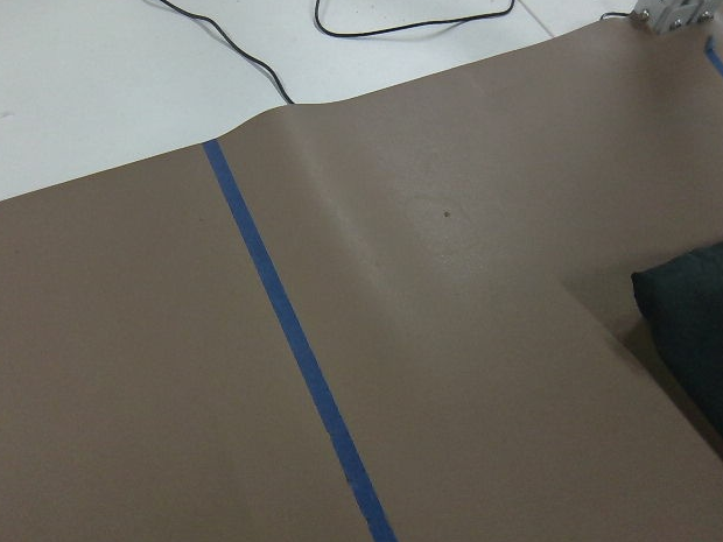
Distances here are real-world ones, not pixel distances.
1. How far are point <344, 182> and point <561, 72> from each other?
Somewhere around 20.2 centimeters.
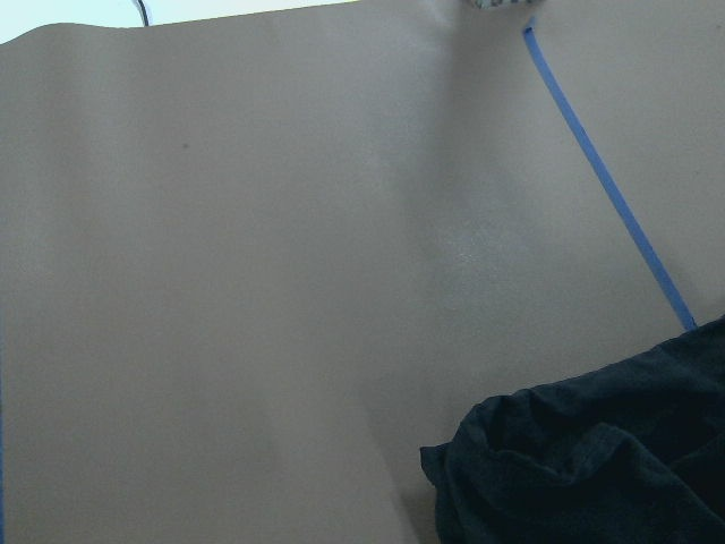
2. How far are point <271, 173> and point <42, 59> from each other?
Somewhere around 18.7 centimeters.
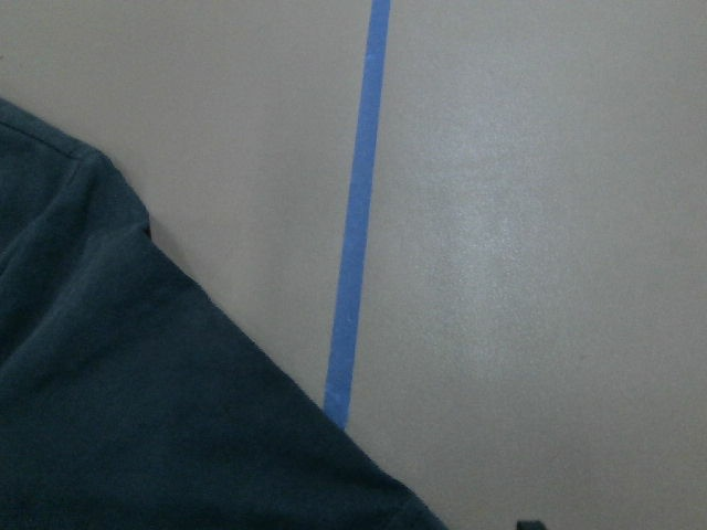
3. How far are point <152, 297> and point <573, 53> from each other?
Somewhere around 22.7 centimeters.
